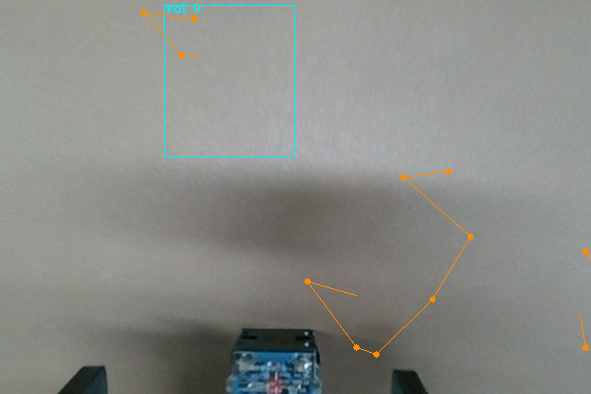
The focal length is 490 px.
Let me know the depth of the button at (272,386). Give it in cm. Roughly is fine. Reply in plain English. 18 centimetres or so.
